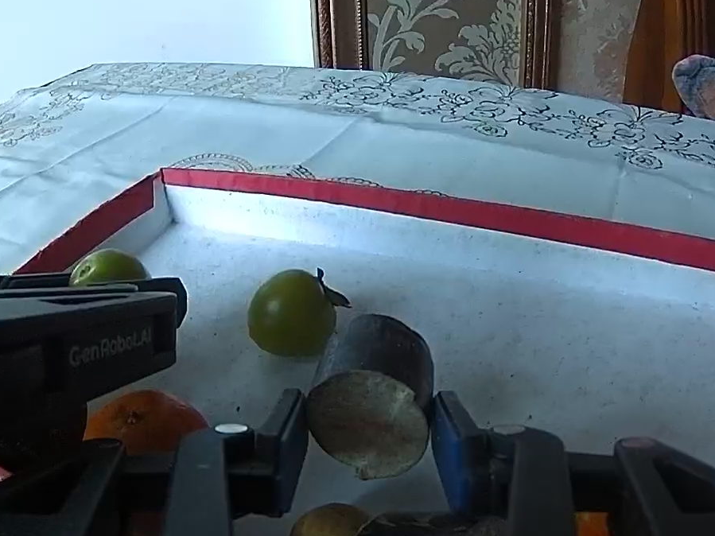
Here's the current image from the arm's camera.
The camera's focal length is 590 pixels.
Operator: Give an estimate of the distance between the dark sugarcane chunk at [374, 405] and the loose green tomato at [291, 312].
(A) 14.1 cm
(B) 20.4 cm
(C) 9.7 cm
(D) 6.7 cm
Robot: (C)
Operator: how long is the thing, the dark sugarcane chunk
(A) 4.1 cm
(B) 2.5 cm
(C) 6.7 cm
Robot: (A)
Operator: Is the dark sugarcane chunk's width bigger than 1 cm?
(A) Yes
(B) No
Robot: (A)
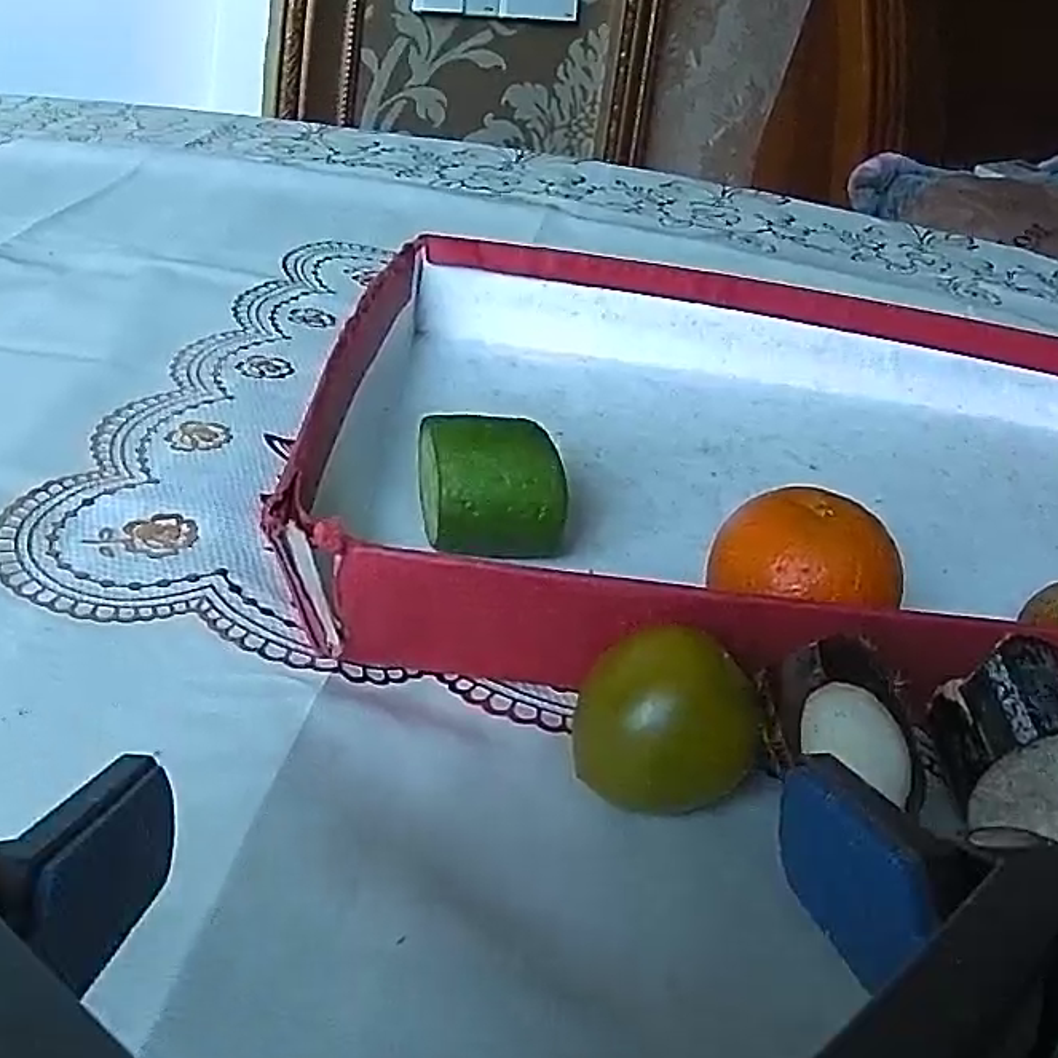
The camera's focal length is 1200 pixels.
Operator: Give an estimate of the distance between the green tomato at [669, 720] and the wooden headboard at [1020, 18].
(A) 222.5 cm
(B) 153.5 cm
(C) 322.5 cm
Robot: (B)
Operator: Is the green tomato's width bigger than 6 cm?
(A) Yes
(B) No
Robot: (B)
